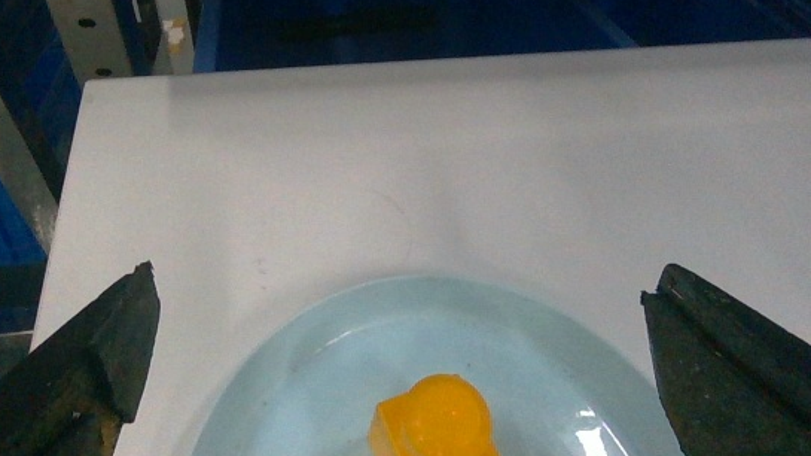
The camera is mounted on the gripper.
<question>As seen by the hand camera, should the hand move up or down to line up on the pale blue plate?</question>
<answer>down</answer>
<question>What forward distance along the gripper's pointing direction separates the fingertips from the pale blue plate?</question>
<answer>6.4 centimetres</answer>
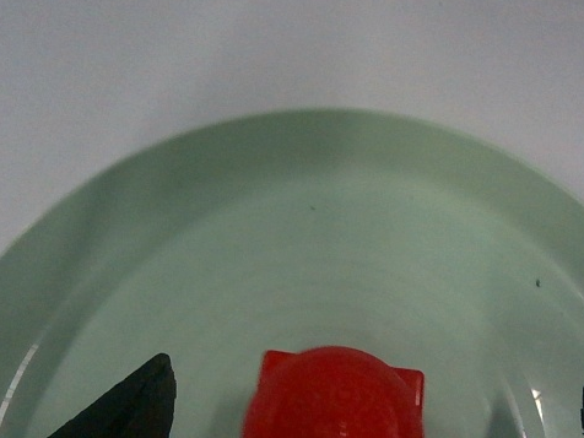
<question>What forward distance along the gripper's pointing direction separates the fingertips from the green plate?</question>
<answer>5.6 centimetres</answer>
